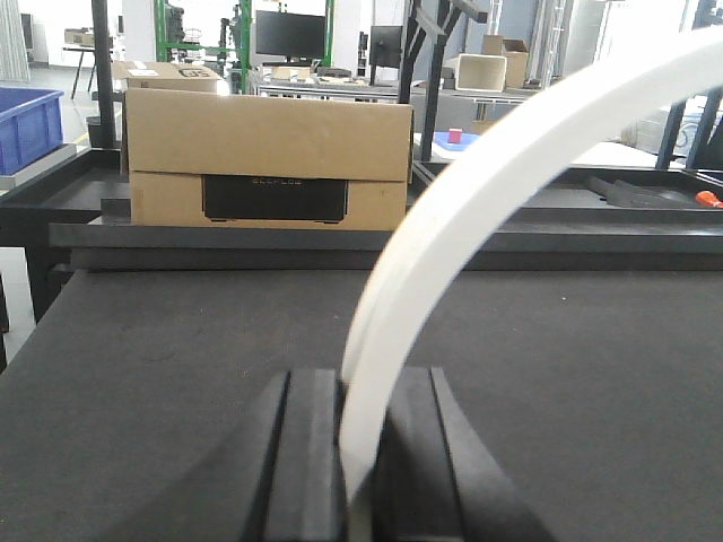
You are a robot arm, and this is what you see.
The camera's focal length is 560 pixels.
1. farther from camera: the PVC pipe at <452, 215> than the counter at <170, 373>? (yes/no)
no
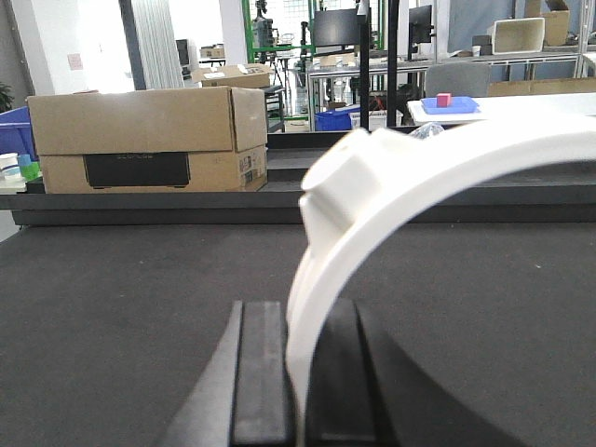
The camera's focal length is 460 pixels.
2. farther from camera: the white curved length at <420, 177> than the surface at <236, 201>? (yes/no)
no
